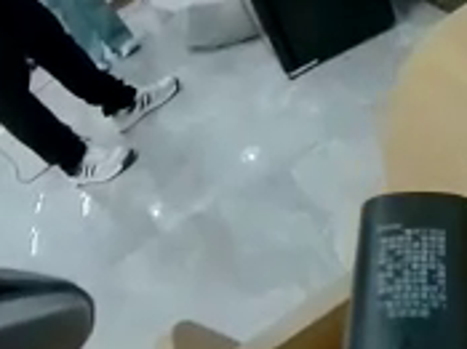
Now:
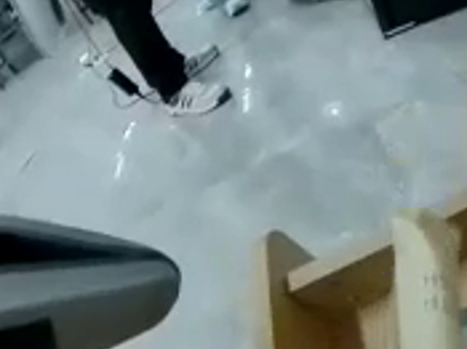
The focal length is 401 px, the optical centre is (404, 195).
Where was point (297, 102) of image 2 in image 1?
[207, 156]
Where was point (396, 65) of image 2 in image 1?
[303, 106]
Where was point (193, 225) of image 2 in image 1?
[115, 297]
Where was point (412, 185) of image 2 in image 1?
[335, 228]
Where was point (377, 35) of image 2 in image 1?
[281, 78]
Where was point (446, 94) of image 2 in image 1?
[359, 129]
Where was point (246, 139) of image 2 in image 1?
[158, 202]
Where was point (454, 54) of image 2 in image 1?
[362, 88]
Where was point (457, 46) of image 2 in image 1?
[364, 80]
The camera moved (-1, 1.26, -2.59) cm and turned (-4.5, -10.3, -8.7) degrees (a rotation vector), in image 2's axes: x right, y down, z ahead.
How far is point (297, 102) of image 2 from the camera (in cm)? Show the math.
Match in image 1: (207, 156)
Lens distortion: too large to triangulate
Estimated depth ≈ 113.0 cm
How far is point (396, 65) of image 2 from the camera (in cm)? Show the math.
Match in image 1: (303, 106)
Lens distortion: small
Without the rotation = (303, 106) rotated by (4.5, 10.3, 8.7) degrees = (392, 66)
Shift in x = 392 − 396 = -4 px, too small to triangulate
Estimated depth ≈ 111.4 cm
